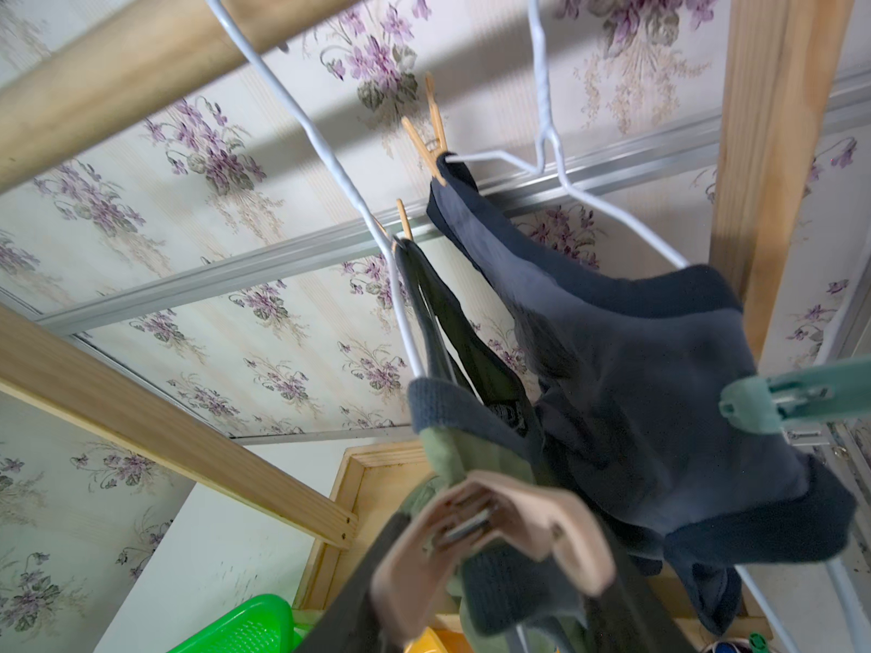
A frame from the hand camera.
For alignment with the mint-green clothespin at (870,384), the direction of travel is right.
